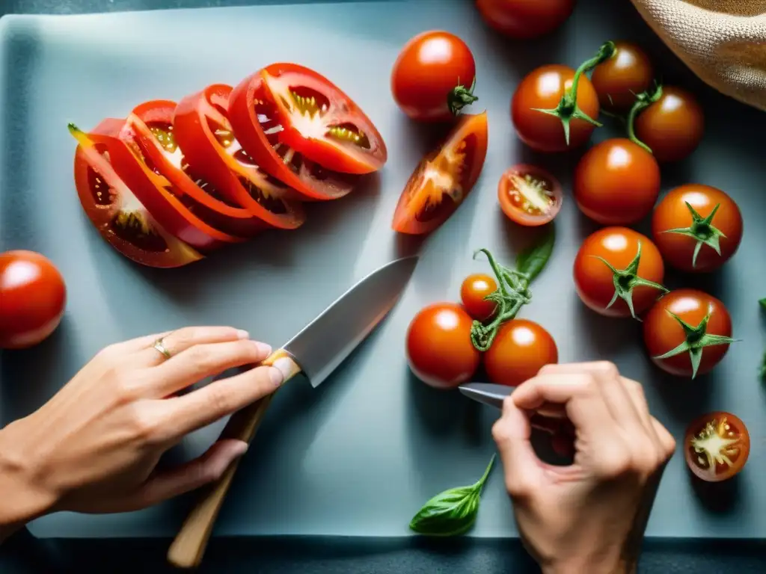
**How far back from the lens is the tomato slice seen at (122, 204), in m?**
0.727 m

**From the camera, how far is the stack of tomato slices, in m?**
0.695 m

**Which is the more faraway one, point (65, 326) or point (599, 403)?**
Point (65, 326)

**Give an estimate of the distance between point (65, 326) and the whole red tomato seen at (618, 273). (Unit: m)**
0.351 m

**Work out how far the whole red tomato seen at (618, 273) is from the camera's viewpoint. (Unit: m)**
0.680 m

